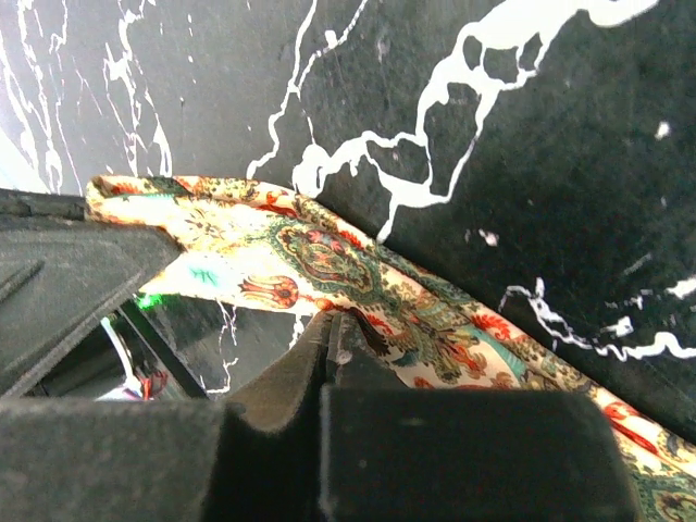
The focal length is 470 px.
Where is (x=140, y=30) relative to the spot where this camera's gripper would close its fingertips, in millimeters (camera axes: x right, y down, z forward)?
(-70, -102, 21)

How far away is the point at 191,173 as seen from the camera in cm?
18.6

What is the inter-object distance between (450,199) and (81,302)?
110 millimetres

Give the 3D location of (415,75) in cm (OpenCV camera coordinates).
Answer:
(1.5, -4.0, 10.2)

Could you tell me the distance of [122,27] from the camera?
0.178 metres

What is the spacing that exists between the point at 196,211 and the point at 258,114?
0.115 feet

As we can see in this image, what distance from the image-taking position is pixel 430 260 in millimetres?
120

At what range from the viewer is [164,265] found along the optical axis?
0.472ft

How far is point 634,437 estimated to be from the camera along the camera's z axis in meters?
0.095

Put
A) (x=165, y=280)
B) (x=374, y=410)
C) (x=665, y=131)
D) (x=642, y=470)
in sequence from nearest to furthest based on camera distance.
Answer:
(x=374, y=410) → (x=665, y=131) → (x=642, y=470) → (x=165, y=280)

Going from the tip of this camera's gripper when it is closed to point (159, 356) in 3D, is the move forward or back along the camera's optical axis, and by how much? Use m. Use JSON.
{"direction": "forward", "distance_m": 0.150}

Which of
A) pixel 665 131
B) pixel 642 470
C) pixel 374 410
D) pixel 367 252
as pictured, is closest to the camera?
pixel 374 410

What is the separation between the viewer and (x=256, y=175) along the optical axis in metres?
0.157

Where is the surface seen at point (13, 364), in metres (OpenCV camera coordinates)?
(-0.099, 0.031, 0.139)

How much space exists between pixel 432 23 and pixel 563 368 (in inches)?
3.09

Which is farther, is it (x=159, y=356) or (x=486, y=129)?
(x=159, y=356)

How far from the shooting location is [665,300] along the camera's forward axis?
3.36 inches

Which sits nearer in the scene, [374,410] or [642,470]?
[374,410]

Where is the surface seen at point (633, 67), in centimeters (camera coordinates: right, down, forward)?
(4.6, -3.1, 7.5)

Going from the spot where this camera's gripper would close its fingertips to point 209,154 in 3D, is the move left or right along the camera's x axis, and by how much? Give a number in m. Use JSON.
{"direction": "left", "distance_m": 0.045}

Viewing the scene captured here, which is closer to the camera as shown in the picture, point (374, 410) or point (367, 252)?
point (374, 410)

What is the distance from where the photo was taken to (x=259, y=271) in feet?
0.472

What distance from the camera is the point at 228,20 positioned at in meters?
0.136

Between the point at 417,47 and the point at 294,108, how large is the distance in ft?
0.145

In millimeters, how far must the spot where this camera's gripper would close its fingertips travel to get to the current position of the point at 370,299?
23

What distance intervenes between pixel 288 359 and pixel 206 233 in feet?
0.189

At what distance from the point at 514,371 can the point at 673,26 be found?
0.073 meters
